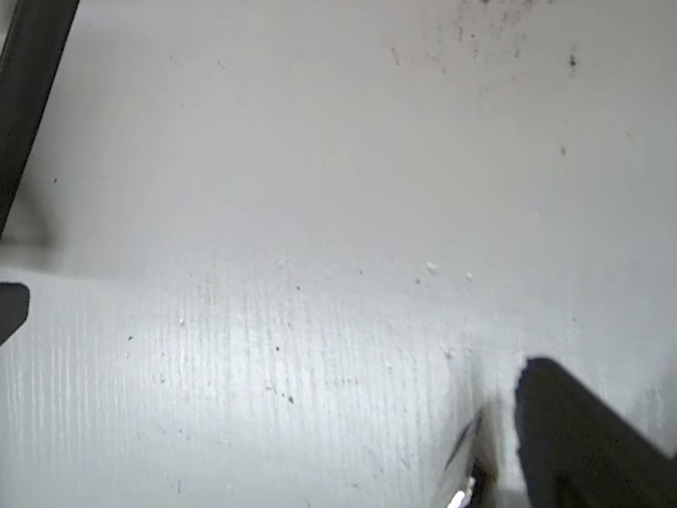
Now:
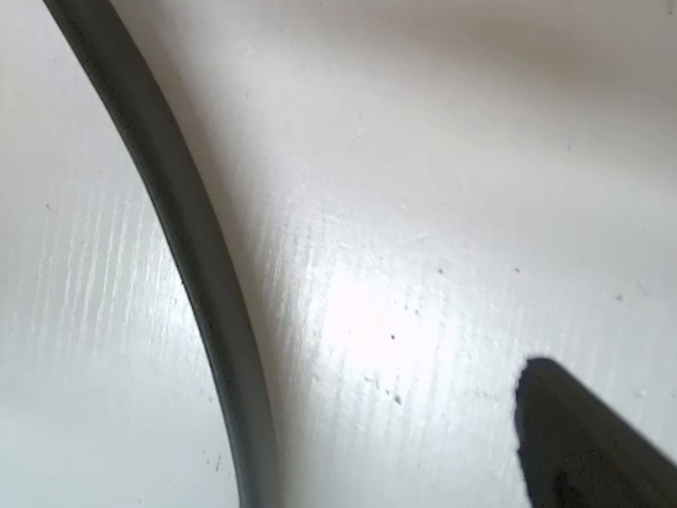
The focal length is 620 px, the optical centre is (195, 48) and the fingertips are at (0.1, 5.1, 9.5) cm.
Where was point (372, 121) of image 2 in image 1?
[230, 184]
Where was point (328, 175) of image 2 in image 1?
[209, 235]
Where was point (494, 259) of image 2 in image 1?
[332, 269]
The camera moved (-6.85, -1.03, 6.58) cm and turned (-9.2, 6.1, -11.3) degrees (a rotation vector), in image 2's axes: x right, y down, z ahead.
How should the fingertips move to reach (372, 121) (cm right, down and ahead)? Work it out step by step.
Match in image 1: (230, 184)
Lens distortion: small
Corrected for the turn = (230, 184) rotated by (9.2, -6.1, 11.3) degrees = (147, 81)
Disparity in x = 147 - 372 = -225 px
Pixels from centre = 147 - 195 = -48 px
Depth = (focal length × move right - pixels from centre × move ahead) / disparity = (620 × (-6.85) - (-48) × 6.58) / (-225) = (-4247 - (-315.84)) / (-225) = -3931.16 / (-225) = 17.5 cm
Right of the camera ≈ 5.0 cm
Down from the camera ≈ 1.9 cm
From the fingertips = (right, down, depth) - fingertips = (5.0, 1.9, 17.5) - (0.1, 5.1, 9.5) = (4.9, -3.2, 8.0) cm
Would the fingertips close on that exact spot? no
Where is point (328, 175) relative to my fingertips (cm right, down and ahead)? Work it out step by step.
Match in image 1: (209, 235)
Lens distortion: small
Corrected for the turn = (209, 235) rotated by (9.2, -6.1, 11.3) degrees = (117, 125)
Disparity in x = 117 - 328 = -211 px
Pixels from centre = 117 - 195 = -78 px
Depth = (focal length × move right - pixels from centre × move ahead) / disparity = (620 × (-6.85) - (-78) × 6.58) / (-211) = (-4247 - (-513.24)) / (-211) = -3733.76 / (-211) = 17.7 cm
Right of the camera ≈ 3.8 cm
Down from the camera ≈ 3.4 cm
From the fingertips = (right, down, depth) - fingertips = (3.8, 3.4, 17.7) - (0.1, 5.1, 9.5) = (3.7, -1.7, 8.2) cm
Would the fingertips close on that exact spot? no
